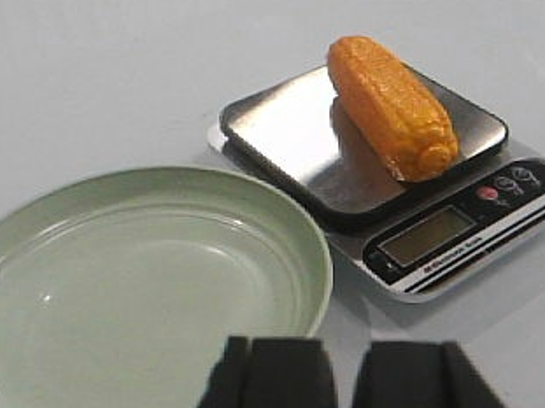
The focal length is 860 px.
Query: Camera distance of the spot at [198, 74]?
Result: 0.672 metres
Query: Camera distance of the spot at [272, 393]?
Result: 0.099 metres
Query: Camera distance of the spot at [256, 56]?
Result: 0.688 metres
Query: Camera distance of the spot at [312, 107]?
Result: 0.545 metres
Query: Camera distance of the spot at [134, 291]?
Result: 0.470 metres
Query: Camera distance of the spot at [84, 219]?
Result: 0.514 metres
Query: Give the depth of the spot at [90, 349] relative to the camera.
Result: 0.439 metres
